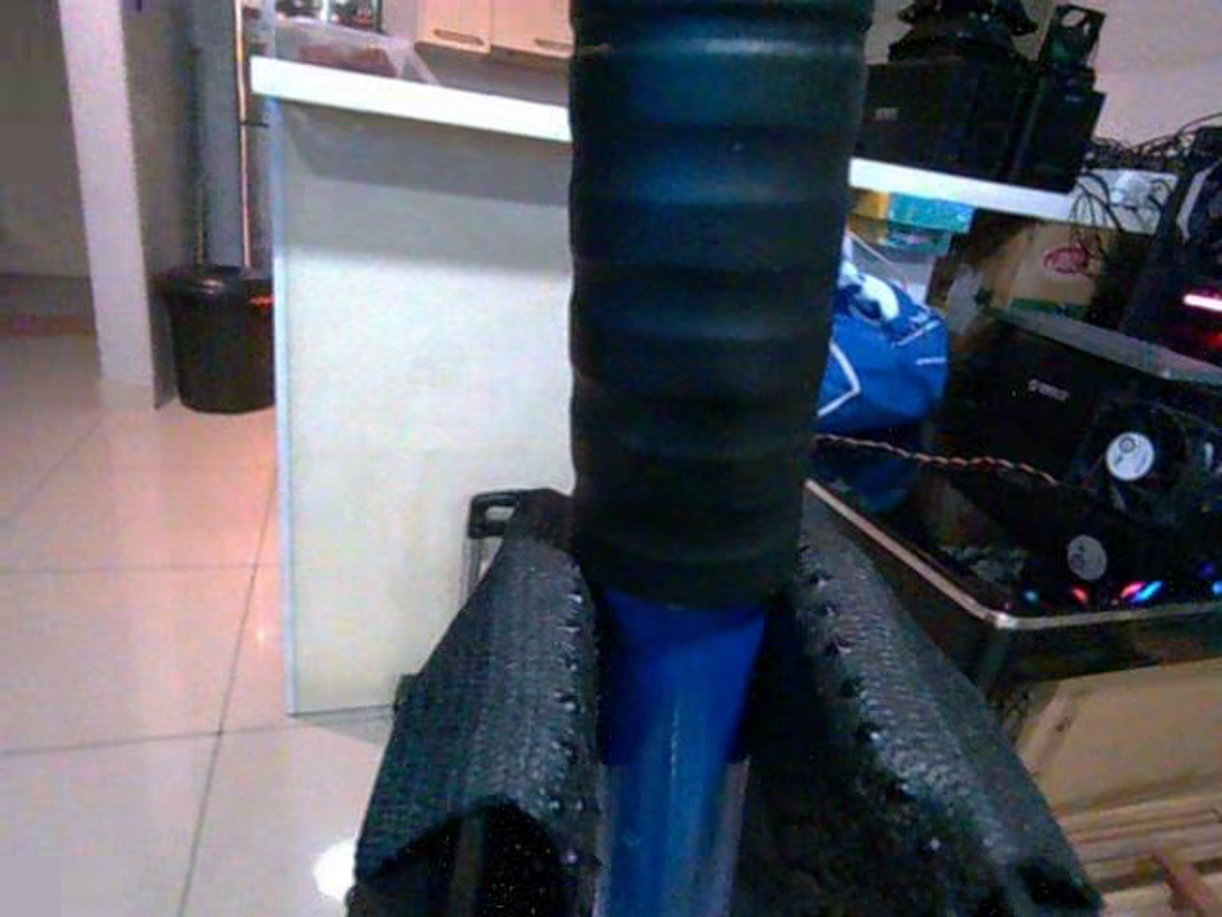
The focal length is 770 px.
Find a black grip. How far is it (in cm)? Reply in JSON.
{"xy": [715, 109], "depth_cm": 6.0}
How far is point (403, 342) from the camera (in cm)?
108.5
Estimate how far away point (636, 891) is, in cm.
8.8
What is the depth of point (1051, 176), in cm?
111.5
